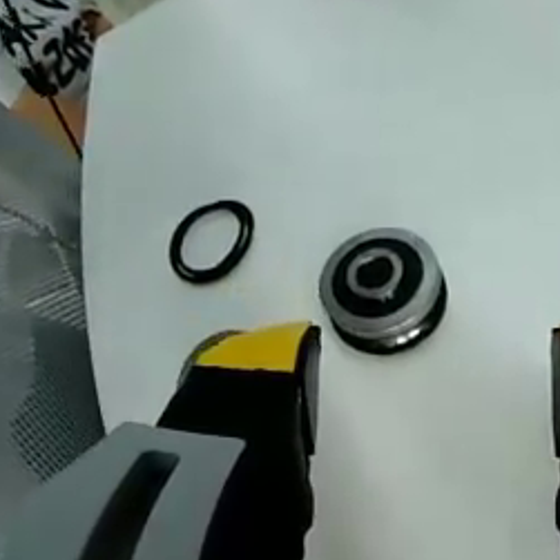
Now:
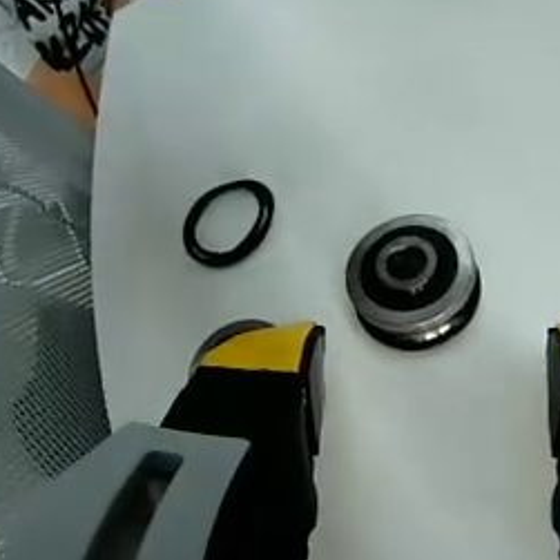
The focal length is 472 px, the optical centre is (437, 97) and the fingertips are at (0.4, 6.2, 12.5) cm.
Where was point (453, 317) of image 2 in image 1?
[421, 323]
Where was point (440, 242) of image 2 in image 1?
[406, 252]
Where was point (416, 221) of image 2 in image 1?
[383, 234]
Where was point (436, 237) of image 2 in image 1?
[402, 248]
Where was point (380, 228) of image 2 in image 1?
[351, 241]
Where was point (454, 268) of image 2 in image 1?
[419, 276]
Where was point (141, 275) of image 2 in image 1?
[131, 292]
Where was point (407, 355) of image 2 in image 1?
[380, 360]
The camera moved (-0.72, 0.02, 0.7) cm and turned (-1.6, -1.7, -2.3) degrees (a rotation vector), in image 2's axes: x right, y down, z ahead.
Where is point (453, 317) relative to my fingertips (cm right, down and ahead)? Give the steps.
In image 1: (421, 323)
Lens distortion: too large to triangulate
Depth ≈ 13.2 cm
Right of the camera ≈ 0.5 cm
Down from the camera ≈ 6.7 cm
Offset = (right, down, depth) - fingertips = (0.5, 6.7, 13.2) - (0.4, 6.2, 12.5) = (0.1, 0.5, 0.7) cm
Between the fingers? maybe
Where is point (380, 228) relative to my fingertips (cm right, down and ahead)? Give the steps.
In image 1: (351, 241)
Lens distortion: too large to triangulate
Depth ≈ 15.5 cm
Right of the camera = (x - centre x) * depth / focal length = (380 - 437) * 15.5 / 472 = -1.9 cm
Down from the camera = (y - centre y) * depth / focal length = (228 - 97) * 15.5 / 472 = 4.3 cm
Offset = (right, down, depth) - fingertips = (-1.9, 4.3, 15.5) - (0.4, 6.2, 12.5) = (-2.3, -1.9, 3.0) cm
Between the fingers? no
